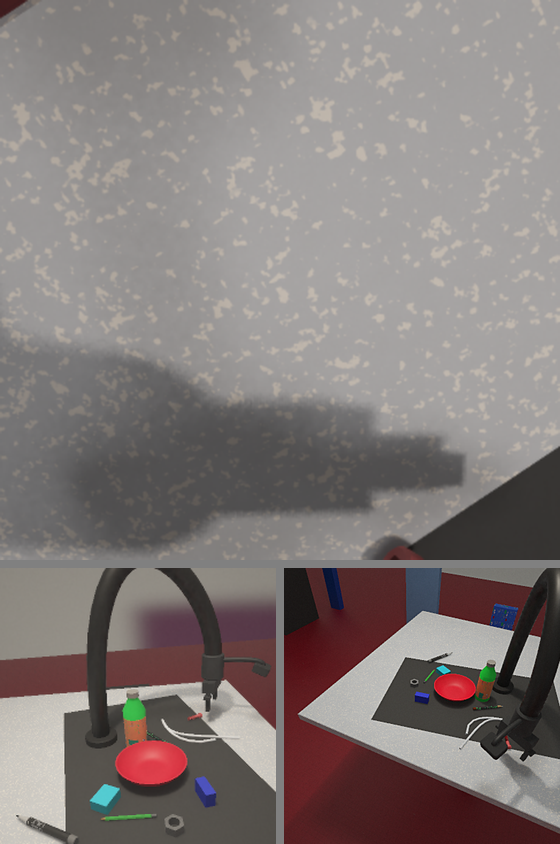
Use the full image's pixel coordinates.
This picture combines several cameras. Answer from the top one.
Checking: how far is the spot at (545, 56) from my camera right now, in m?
About 0.138 meters.
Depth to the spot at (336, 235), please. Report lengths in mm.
156 millimeters from the camera.
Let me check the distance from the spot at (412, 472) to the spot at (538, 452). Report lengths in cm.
That's roughly 3.9 centimeters.
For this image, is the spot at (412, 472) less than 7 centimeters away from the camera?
no
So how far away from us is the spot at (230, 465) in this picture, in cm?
18.3 centimeters or so.
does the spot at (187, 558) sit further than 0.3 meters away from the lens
no
